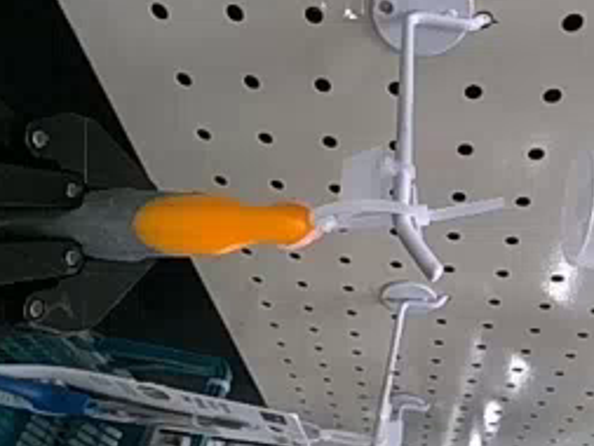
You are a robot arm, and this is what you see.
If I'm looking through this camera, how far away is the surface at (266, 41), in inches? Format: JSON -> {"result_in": 8}
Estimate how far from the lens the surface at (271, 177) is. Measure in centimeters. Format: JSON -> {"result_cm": 25}
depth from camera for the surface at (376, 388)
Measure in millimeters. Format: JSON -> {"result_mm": 420}
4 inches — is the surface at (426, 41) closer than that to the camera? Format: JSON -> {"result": false}
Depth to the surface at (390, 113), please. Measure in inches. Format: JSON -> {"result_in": 8}
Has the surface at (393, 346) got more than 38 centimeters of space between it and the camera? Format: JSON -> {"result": false}
